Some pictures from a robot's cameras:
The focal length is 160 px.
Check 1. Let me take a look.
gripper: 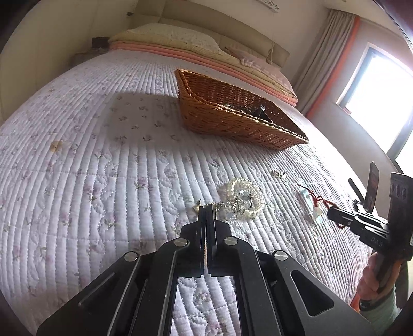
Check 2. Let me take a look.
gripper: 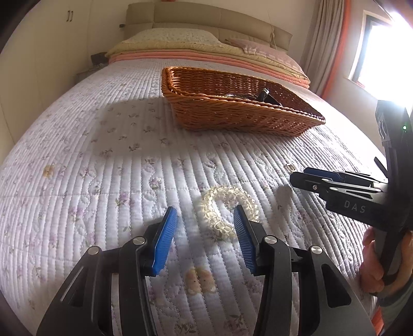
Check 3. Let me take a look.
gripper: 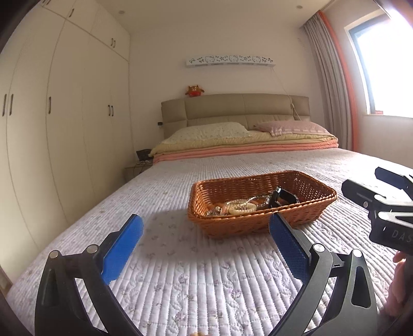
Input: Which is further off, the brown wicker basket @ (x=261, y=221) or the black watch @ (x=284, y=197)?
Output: the black watch
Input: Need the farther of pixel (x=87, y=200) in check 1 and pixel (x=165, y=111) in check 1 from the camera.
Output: pixel (x=165, y=111) in check 1
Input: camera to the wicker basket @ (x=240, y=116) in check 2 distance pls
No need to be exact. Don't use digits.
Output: twenty centimetres
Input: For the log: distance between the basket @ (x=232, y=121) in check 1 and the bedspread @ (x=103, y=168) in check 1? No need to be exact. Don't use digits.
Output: eighteen centimetres
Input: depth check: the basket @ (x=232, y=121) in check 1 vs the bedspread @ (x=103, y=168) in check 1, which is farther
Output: the basket
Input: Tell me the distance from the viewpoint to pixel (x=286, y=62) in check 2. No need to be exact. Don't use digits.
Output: one hundred four centimetres
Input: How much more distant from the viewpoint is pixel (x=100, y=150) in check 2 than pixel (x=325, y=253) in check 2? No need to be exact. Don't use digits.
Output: ten centimetres
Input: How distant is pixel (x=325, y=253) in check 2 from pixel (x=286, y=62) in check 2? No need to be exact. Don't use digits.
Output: one hundred fifty-six centimetres
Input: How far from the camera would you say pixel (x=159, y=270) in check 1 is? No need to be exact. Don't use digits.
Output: six centimetres
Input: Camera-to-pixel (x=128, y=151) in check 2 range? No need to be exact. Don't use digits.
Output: seventeen centimetres
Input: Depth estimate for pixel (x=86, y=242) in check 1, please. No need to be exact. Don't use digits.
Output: nine centimetres
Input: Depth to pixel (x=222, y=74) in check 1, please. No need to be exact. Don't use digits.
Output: ninety-one centimetres
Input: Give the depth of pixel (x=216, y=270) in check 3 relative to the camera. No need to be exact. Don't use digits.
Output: nineteen centimetres
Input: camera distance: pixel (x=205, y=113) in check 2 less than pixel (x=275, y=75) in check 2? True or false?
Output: true
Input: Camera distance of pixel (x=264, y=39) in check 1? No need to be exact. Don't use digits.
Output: one hundred thirty centimetres
